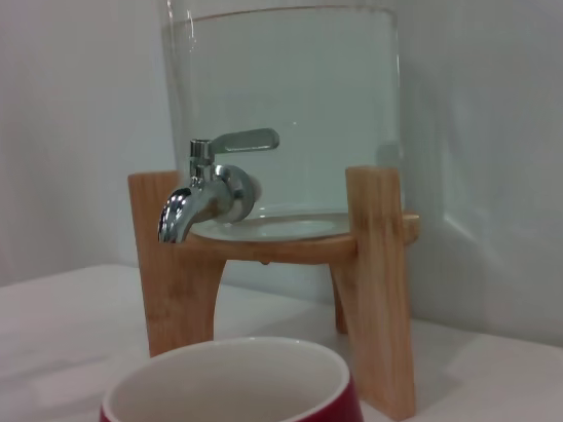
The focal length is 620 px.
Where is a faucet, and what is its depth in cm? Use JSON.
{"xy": [218, 192], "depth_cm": 34.7}
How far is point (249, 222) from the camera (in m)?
0.37
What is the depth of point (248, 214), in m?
0.36
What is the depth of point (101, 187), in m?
0.83
